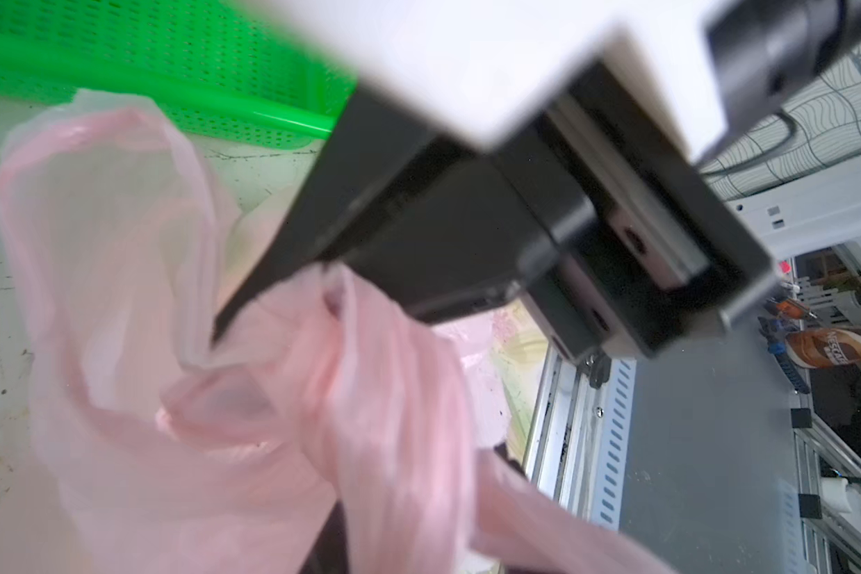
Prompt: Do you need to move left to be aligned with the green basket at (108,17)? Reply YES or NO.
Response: YES

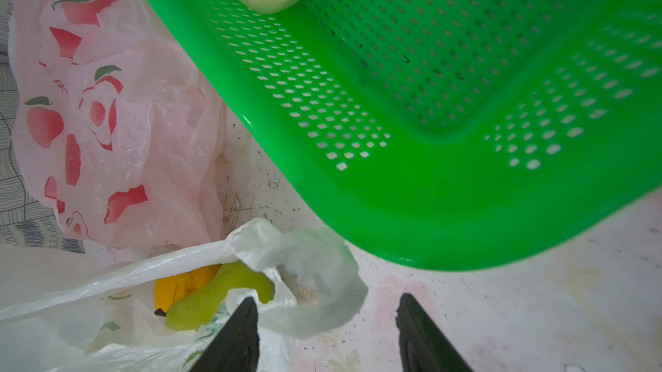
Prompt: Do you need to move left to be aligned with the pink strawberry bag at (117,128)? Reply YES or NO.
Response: YES

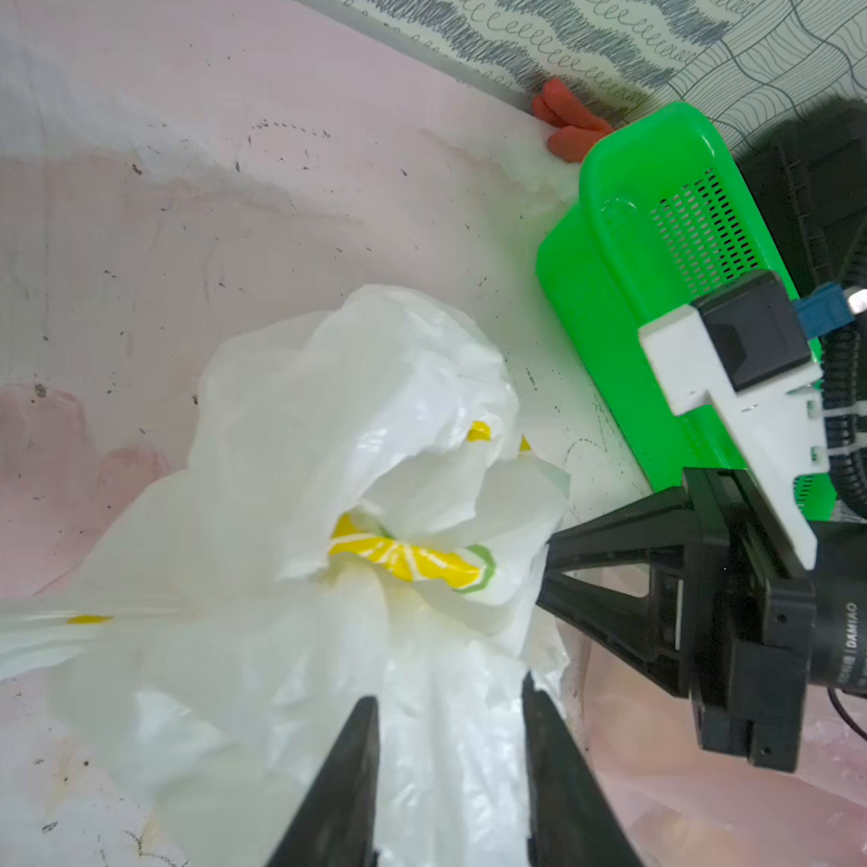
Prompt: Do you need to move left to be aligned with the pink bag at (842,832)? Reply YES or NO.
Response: NO

